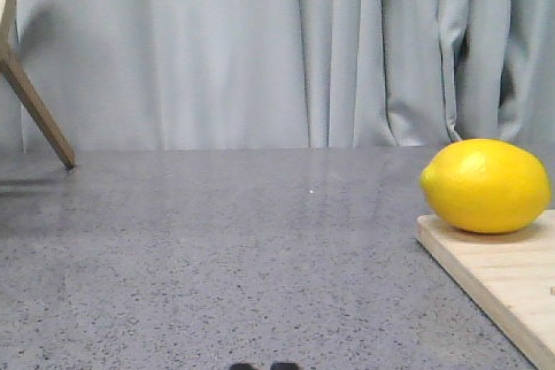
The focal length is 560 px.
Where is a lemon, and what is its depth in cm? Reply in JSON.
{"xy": [487, 185], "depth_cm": 36.8}
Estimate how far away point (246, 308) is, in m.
0.345
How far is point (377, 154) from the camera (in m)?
0.709
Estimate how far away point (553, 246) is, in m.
0.381
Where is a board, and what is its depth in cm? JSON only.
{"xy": [552, 282], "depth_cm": 33.3}
